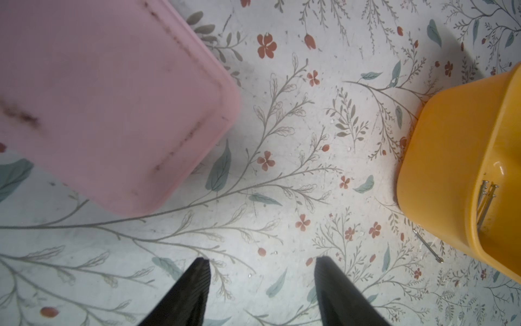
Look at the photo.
Determine the displacement, expressed in the gripper frame, that brings the fingertips to the pink case located at (x=98, y=98).

Left 70 millimetres, up 76 millimetres, forward 20 millimetres

Along the approach direction, how far must the gripper still advance to reach the stray nail located at (x=426, y=245)?

98 millimetres

Do we move right or left to line up with the stray nail located at (x=426, y=245)?

Right

